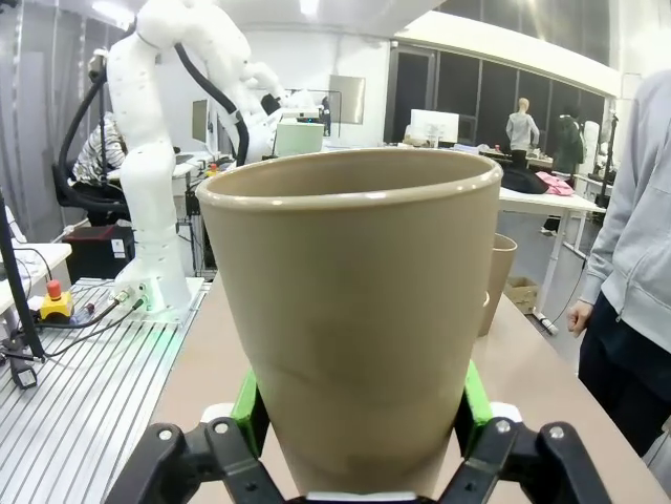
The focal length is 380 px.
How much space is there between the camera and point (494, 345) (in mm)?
577

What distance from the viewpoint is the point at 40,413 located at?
19.96 inches

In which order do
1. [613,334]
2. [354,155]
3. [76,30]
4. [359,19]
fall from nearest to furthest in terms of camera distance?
[354,155] → [613,334] → [76,30] → [359,19]

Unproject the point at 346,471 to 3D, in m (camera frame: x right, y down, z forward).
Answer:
(0.003, 0.057, 0.096)

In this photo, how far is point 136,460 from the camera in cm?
7.5

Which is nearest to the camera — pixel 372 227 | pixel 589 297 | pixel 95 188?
pixel 372 227

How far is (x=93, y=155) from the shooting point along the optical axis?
236.8 cm

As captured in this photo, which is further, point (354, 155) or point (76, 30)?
point (76, 30)

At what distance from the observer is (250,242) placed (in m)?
0.067

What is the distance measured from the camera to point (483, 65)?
549.9 cm

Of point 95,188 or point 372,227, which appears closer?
point 372,227

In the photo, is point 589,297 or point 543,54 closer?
point 589,297

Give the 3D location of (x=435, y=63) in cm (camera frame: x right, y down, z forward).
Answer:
(166.2, -336.7, 550.5)

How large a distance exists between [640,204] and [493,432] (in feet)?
2.534

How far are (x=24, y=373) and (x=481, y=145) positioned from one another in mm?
6782

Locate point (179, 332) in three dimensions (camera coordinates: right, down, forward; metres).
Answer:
(-0.354, 0.148, 0.804)

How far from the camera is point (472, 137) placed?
6044 millimetres

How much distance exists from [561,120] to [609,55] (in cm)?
294.7

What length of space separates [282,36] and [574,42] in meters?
4.947

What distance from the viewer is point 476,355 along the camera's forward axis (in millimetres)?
554

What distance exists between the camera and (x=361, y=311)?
69mm

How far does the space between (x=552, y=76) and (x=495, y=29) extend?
1.270 metres

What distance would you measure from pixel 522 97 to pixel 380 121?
2.523m
